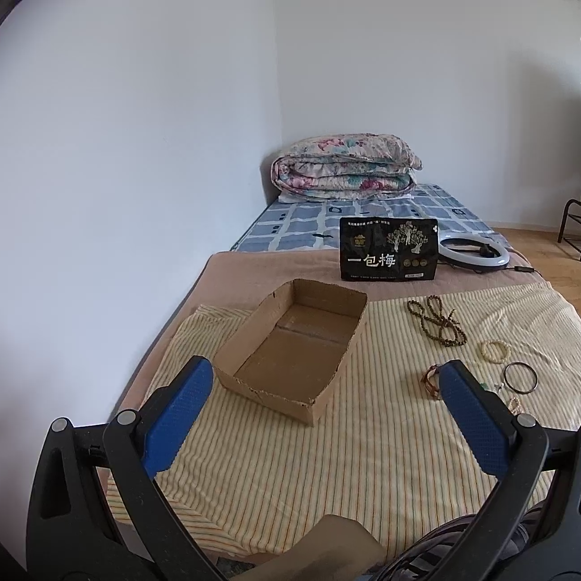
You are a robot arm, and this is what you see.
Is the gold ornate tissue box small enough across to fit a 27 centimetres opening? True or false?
This image doesn't seem to have a gold ornate tissue box in it.
Where in the image do you see a folded floral quilt, and how far from the camera (in centimetres)?
(345, 168), 125.2 centimetres
Give the pixel coordinates of a black snack bag.
(388, 255)
I'm wondering whether the empty cardboard box is less wide than 11 centimetres. True or false?
False
